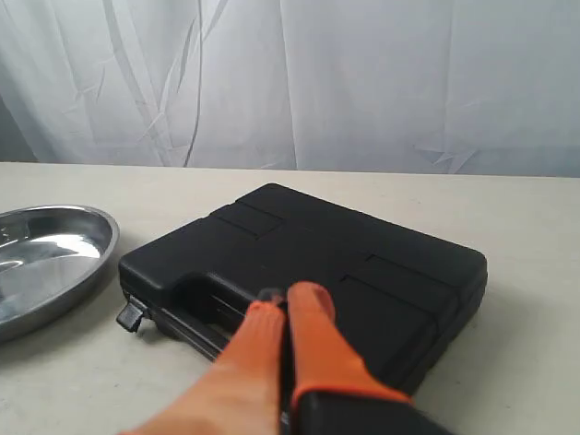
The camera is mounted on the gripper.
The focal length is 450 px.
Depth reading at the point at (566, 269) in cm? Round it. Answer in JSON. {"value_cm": 44}
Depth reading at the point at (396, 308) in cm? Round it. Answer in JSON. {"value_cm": 34}
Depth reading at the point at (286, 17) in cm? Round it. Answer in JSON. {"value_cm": 69}
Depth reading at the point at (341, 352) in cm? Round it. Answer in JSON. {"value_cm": 9}
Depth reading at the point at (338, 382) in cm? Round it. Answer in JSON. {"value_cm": 8}
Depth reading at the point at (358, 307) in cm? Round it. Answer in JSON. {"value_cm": 34}
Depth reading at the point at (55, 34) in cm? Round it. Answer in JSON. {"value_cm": 83}
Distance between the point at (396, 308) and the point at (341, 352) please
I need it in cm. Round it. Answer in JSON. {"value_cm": 26}
